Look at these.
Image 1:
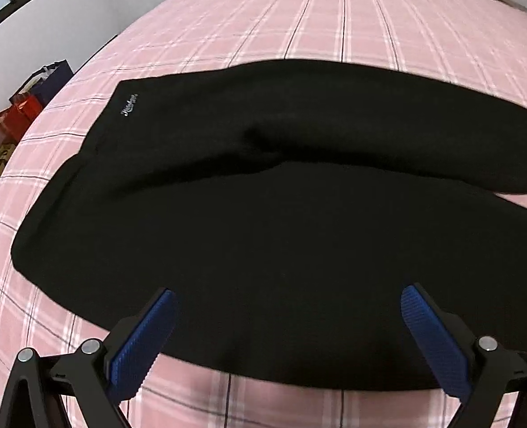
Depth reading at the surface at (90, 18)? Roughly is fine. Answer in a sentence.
The surface at (90, 18) has a depth from the camera of 1699 millimetres.
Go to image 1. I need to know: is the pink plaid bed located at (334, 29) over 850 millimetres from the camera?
Nope
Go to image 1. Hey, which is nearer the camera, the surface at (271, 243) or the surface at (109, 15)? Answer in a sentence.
In the depth comparison of the surface at (271, 243) and the surface at (109, 15), the closer one is the surface at (271, 243).
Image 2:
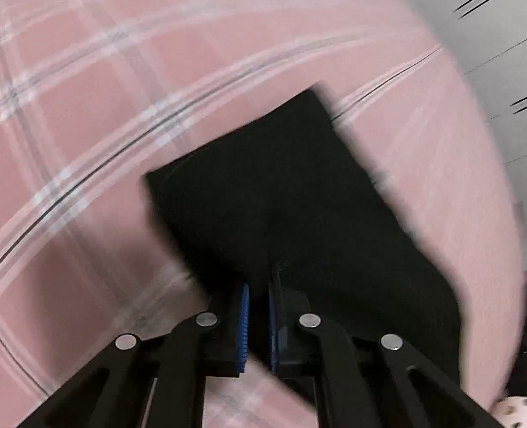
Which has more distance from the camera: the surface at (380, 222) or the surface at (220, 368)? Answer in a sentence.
Given the surface at (220, 368) and the surface at (380, 222), the farther one from the lens is the surface at (380, 222).
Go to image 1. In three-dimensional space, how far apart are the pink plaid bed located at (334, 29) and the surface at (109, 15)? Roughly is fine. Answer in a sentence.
distance from the pink plaid bed located at (334, 29) to the surface at (109, 15) is roughly 2648 millimetres
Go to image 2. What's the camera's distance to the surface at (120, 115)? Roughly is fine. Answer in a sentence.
The distance from the camera to the surface at (120, 115) comes out to 116 millimetres.
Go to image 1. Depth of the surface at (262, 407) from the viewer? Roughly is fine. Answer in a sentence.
The surface at (262, 407) has a depth from the camera of 133 millimetres.
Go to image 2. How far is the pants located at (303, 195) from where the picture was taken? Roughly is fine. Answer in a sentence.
The z-distance from the camera to the pants located at (303, 195) is 165 millimetres.
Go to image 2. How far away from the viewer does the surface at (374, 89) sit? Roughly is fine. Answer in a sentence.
The estimated depth of the surface at (374, 89) from the camera is 239 millimetres.
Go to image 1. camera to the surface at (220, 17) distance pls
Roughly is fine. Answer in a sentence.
The distance between the lens and the surface at (220, 17) is 457 millimetres.
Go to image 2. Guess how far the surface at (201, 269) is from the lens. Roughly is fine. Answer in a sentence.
From the lens, the surface at (201, 269) is about 129 millimetres away.
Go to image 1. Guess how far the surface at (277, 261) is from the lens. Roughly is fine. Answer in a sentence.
The distance from the camera to the surface at (277, 261) is 173 millimetres.
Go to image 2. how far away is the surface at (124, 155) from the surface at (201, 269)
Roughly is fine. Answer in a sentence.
The surface at (124, 155) lies at a distance from the surface at (201, 269) of about 69 millimetres.
